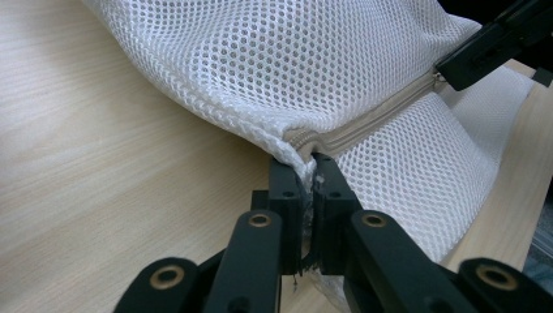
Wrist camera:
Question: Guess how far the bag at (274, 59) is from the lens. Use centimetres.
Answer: approximately 15.3 centimetres

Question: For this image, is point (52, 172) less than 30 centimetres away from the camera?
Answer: yep

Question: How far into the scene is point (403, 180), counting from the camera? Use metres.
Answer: approximately 0.169 metres

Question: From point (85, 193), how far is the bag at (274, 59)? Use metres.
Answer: approximately 0.127 metres

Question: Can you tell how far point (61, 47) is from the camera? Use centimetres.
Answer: approximately 22.7 centimetres

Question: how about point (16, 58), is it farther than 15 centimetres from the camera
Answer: yep

